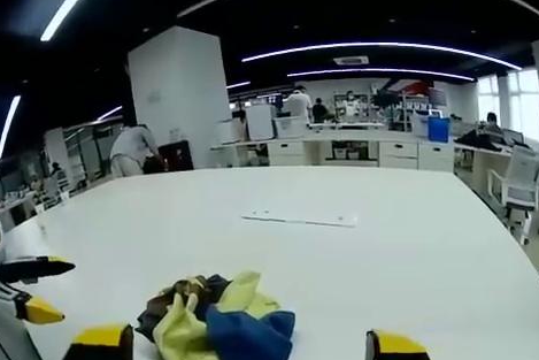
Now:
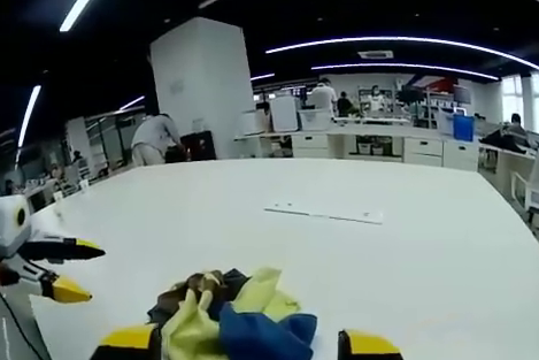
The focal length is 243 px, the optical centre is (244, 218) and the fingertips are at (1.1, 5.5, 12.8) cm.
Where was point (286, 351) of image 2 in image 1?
[269, 345]
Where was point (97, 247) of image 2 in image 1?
[68, 262]
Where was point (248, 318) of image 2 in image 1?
[233, 317]
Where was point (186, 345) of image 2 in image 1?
[178, 344]
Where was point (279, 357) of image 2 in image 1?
[262, 350]
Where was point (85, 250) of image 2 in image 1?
[57, 265]
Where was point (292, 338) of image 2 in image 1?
[273, 333]
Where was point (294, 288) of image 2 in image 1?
[273, 290]
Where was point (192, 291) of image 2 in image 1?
[179, 295]
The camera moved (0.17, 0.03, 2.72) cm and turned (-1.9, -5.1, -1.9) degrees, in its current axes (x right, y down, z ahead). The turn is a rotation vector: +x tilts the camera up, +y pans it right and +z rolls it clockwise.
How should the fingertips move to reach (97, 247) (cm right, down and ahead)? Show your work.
In image 1: (68, 262)
Lens distortion: too large to triangulate
Depth: about 28.4 cm
Right of the camera: about -20.0 cm
Down from the camera: about 4.0 cm
Offset = (right, down, depth) - fingertips = (-20.0, 4.0, 28.4) - (1.1, 5.5, 12.8) = (-21.1, -1.5, 15.6) cm
Would the fingertips close on that exact spot? no
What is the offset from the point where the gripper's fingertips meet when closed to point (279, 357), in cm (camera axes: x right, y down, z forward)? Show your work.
In image 1: (262, 350)
Lens distortion: too large to triangulate
Depth: about 19.5 cm
Right of the camera: about 3.2 cm
Down from the camera: about 12.7 cm
Offset = (right, down, depth) - fingertips = (3.2, 12.7, 19.5) - (1.1, 5.5, 12.8) = (2.1, 7.2, 6.7) cm
Would the fingertips close on that exact spot? no
